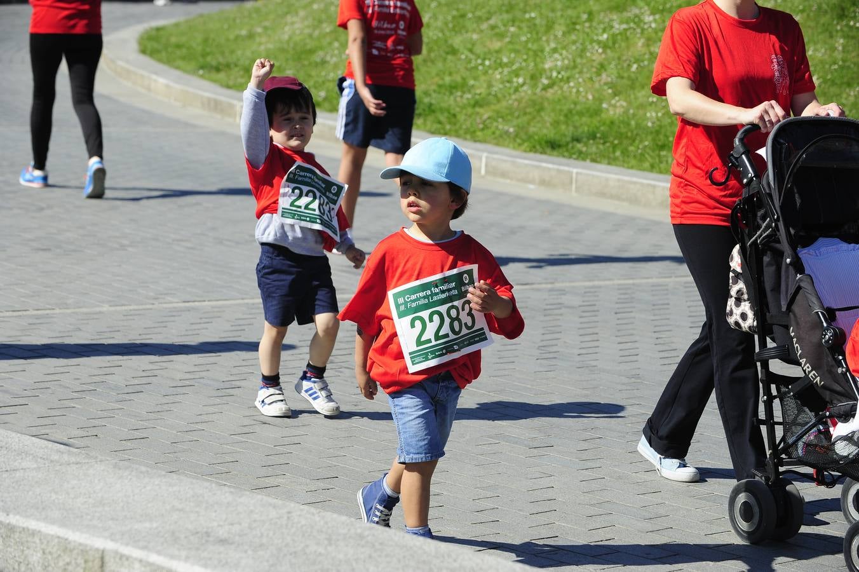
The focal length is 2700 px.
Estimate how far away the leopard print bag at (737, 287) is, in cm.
900.8
